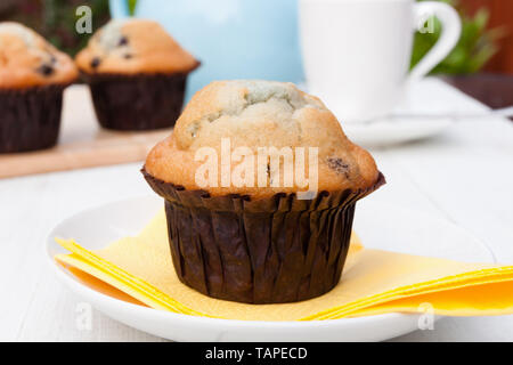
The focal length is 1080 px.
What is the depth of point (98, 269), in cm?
34.5
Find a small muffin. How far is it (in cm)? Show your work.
Location: (268, 209)
Edge pixels: (236, 81), (282, 300)
Apparent size = sqrt((282 - 236)^2 + (300 - 81)^2) = 224 px
Physical size ≈ 7.5 cm
Depth = focal length * physical size / apparent size = 1080 * 7.5 / 224 = 36.2 cm
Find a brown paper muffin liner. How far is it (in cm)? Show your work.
Location: (259, 242)
Edge pixels: (170, 237), (348, 246)
Apparent size = sqrt((348 - 170)^2 + (246 - 237)^2) = 178 px
Physical size ≈ 6.0 cm
Depth = focal length * physical size / apparent size = 1080 * 6.0 / 178 = 36.4 cm
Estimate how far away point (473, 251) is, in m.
0.382
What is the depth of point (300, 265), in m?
0.367
